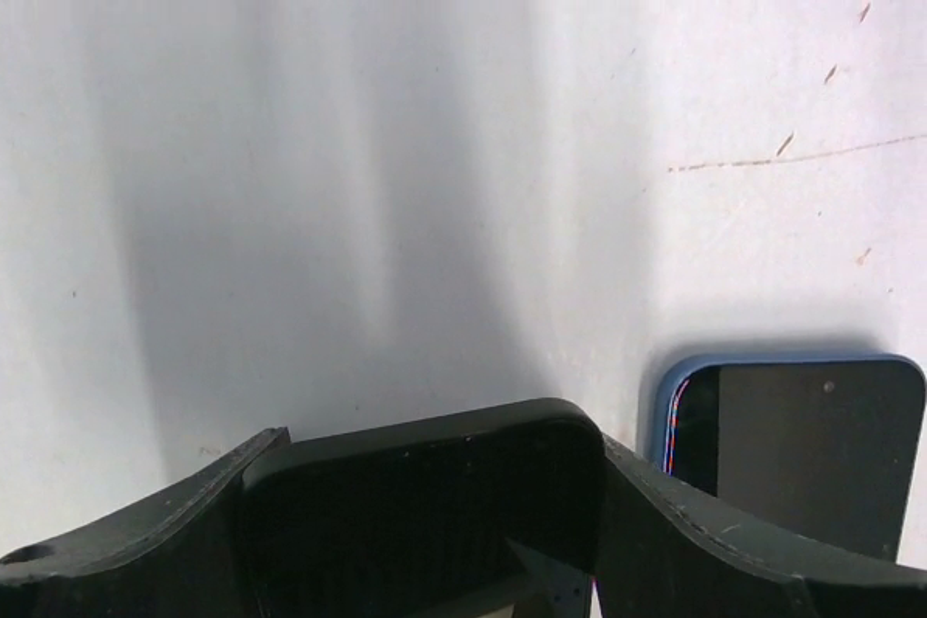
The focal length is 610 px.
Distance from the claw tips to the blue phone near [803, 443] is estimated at 9.9 cm.
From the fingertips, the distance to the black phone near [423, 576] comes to 3.3 cm.
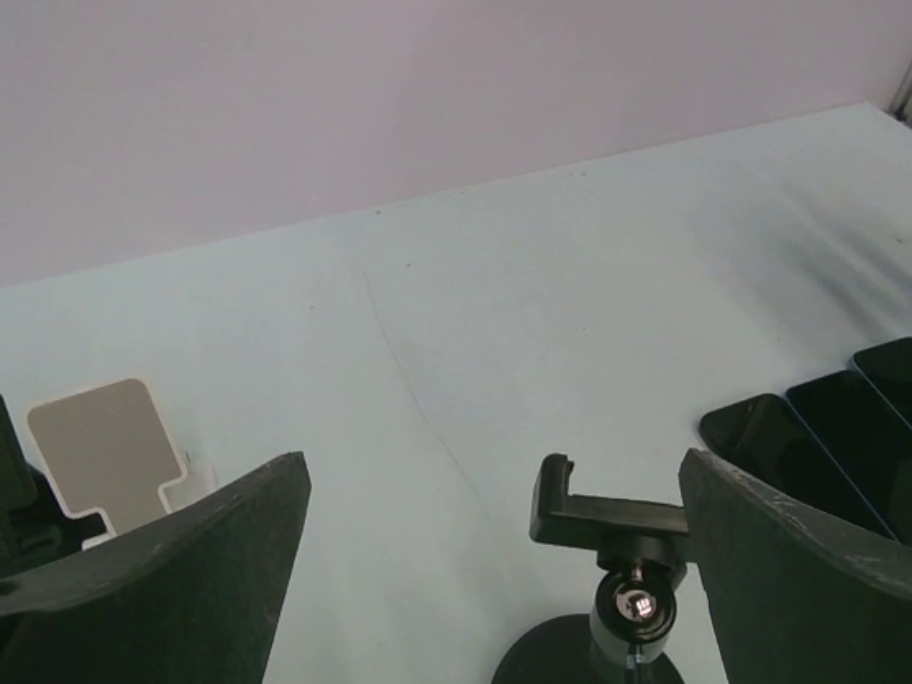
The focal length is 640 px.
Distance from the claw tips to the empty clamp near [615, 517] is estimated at 8.4 cm.
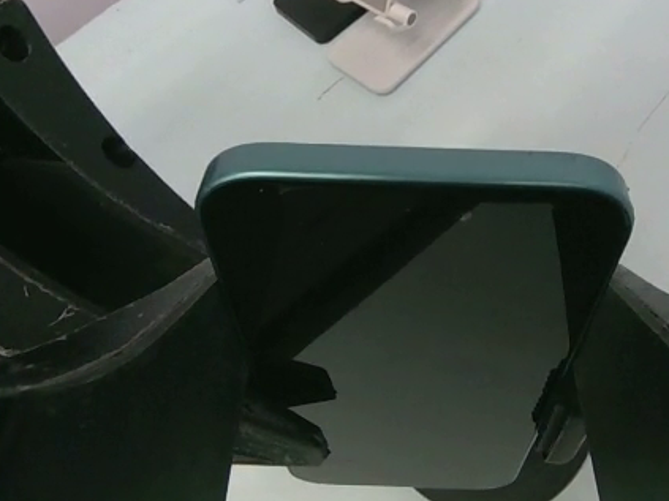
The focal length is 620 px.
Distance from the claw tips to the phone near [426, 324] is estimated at 3.5 cm.
